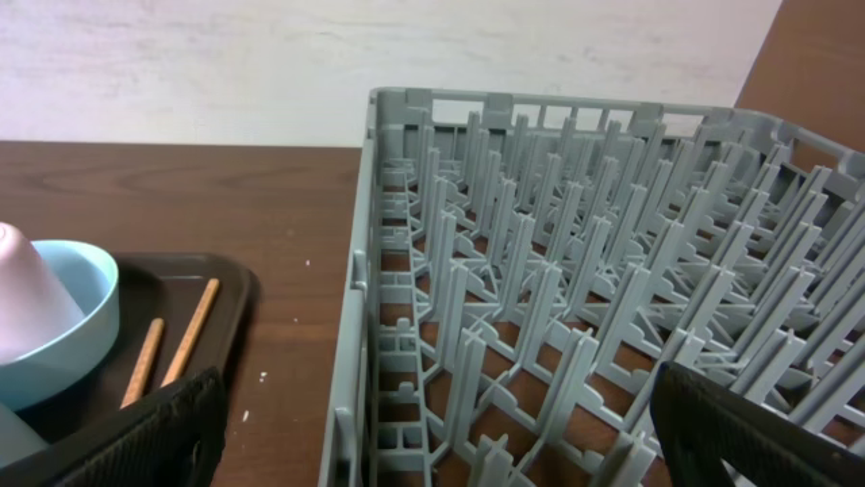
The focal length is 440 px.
Operator: Does the cup @ (x=41, y=311) appear on the right-hand side relative to the gripper?
Robot: No.
Operator: my fingertips and the bowl @ (x=46, y=369), less than 20 in apart?
Robot: Yes.
Operator: From the camera, how far is the cup @ (x=41, y=311), in inches?
Robot: 9.2 in.
